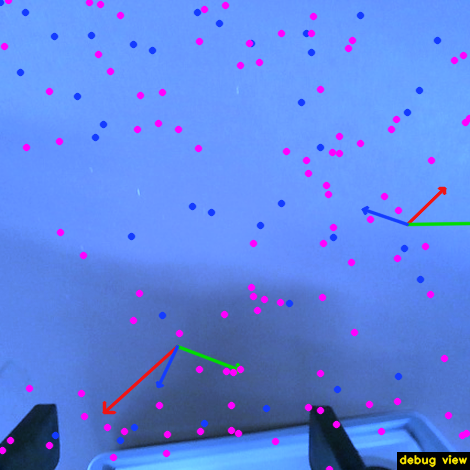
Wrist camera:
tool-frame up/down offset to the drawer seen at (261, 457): Down: 113 mm.
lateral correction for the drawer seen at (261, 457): Right.
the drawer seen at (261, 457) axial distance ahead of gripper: 184 mm.
